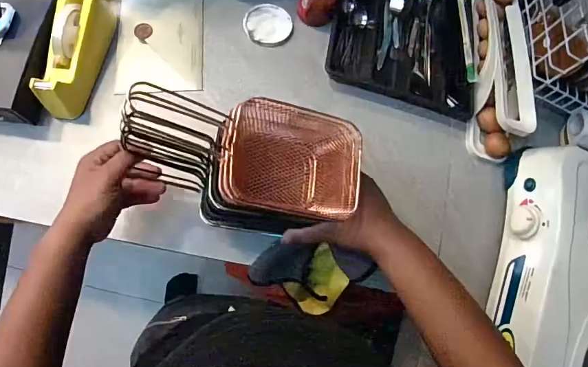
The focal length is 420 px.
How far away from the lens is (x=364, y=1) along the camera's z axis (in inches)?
27.09

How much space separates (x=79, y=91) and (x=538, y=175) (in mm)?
739

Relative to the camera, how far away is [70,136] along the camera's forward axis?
0.58m

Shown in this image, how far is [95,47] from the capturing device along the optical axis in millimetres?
591

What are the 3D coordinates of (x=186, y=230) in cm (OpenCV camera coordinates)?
(-15.3, 6.6, 58.8)

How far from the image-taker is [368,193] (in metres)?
0.51

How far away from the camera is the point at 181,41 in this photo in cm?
63.2

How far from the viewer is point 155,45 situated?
62.2 cm

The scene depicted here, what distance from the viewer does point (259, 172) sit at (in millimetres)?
451

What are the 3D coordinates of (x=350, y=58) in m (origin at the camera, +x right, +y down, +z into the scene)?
(0.098, -0.207, 0.682)

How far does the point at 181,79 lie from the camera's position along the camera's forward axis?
24.56 inches

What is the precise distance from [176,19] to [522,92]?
0.58 metres

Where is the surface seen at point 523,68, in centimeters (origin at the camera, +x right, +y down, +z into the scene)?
(40.2, -20.5, 63.5)

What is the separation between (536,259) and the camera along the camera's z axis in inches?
22.39
